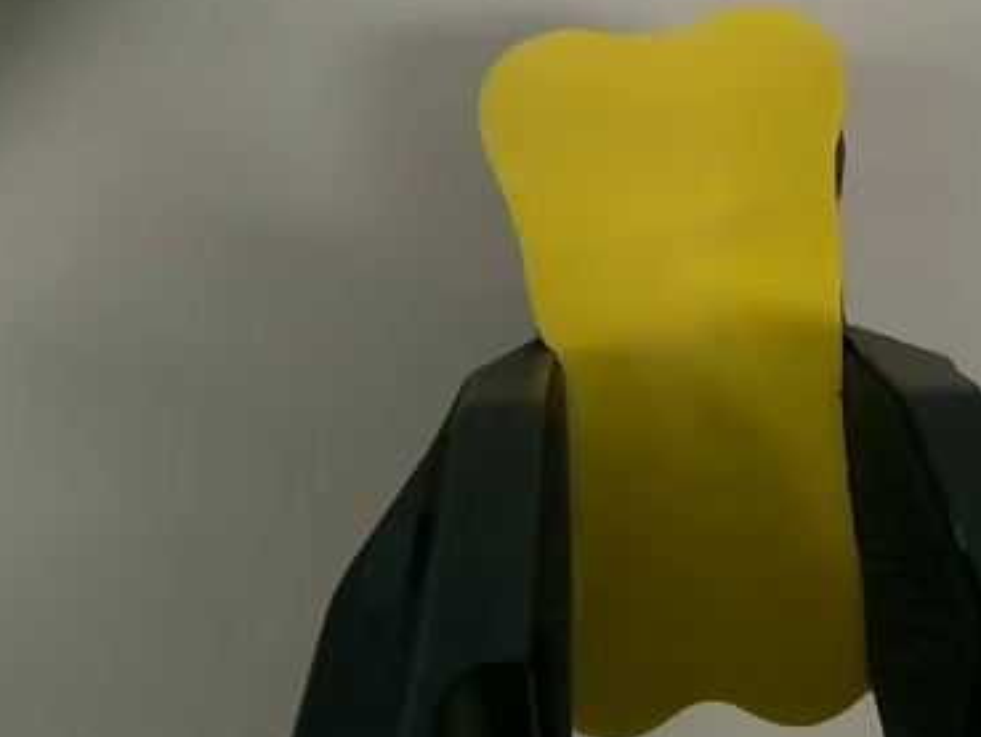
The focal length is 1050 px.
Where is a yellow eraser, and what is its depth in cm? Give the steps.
Position in the image: (665, 160)
Edge pixels: (657, 37), (705, 700)
Size in the image = √((705 − 657)² + (700 − 37)²) = 665 px
Physical size ≈ 5.9 cm
Depth = focal length × physical size / size in the image = 1050 × 5.9 / 665 = 9.3 cm
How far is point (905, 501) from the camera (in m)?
0.07
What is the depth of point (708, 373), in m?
0.09
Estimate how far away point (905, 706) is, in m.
0.08
